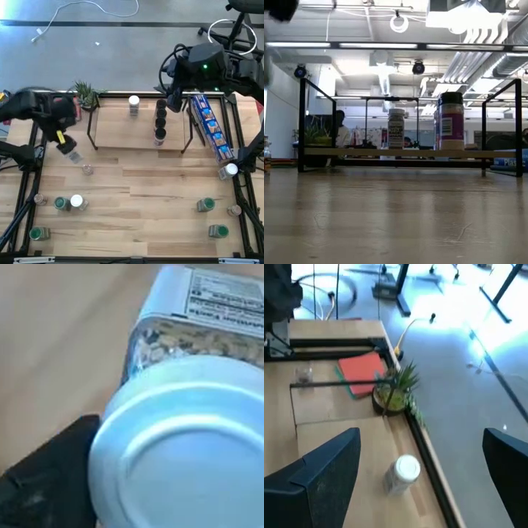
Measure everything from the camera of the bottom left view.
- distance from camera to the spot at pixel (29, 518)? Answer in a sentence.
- It's roughly 6.3 cm from the lens.
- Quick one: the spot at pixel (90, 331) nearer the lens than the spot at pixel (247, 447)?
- No.
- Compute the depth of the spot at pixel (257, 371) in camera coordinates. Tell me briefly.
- Depth: 8.5 cm.
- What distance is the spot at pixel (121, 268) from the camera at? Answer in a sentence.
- It's roughly 30.3 cm from the lens.
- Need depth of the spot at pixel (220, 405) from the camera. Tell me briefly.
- Roughly 7.9 cm.
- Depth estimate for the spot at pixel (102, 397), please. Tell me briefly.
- Depth: 34.0 cm.
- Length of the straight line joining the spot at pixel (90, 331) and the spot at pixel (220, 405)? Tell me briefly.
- Approximately 24.7 cm.
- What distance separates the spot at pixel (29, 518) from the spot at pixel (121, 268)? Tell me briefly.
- Around 26.1 cm.
